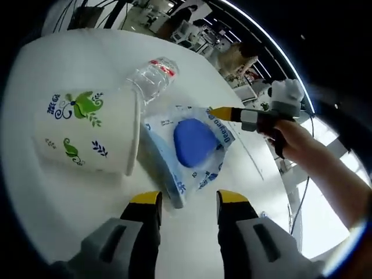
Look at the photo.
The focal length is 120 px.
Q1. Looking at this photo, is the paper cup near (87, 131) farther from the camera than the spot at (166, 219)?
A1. No.

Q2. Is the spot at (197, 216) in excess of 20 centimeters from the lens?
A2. No.

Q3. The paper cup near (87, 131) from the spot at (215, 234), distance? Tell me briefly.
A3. Looks like 19.8 centimeters.

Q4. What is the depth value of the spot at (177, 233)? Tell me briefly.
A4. 10.8 centimeters from the camera.

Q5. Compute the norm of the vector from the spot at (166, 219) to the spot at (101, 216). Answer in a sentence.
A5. I get 6.9 centimeters.

